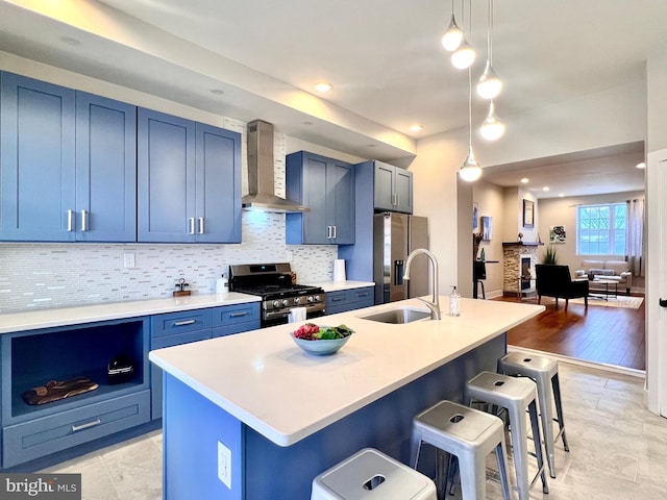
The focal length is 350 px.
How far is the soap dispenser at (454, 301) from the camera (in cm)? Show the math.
Endpoints: (454, 285), (454, 316)
Real span ≈ 20.7 cm
Apparent span = 316 - 285 = 31 px
Distance from the camera = focal length × real span / apparent span = 350 × 20.7 / 31 = 233.7 cm
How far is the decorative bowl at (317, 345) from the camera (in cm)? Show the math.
Endpoints: (291, 337), (350, 337)
Real span ≈ 24.0 cm
Apparent span = 350 - 291 = 59 px
Distance from the camera = focal length × real span / apparent span = 350 × 24.0 / 59 = 142.4 cm
